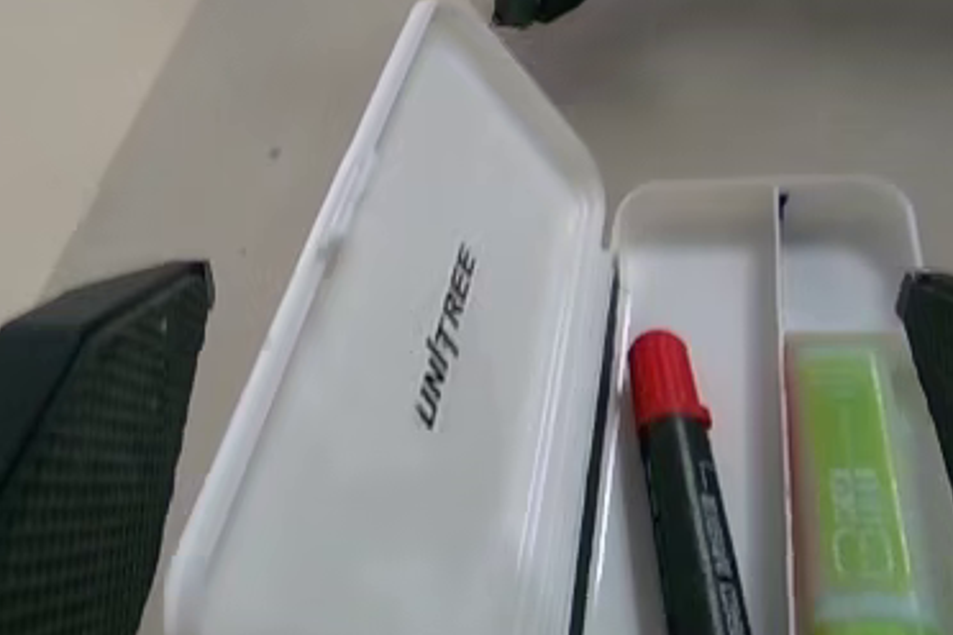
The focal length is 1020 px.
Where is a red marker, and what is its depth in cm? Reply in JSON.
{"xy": [703, 585], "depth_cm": 21.9}
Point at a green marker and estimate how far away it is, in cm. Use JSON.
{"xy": [856, 574], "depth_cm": 22.2}
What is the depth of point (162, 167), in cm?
43.4
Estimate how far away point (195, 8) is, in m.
0.545
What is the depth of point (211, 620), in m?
0.148
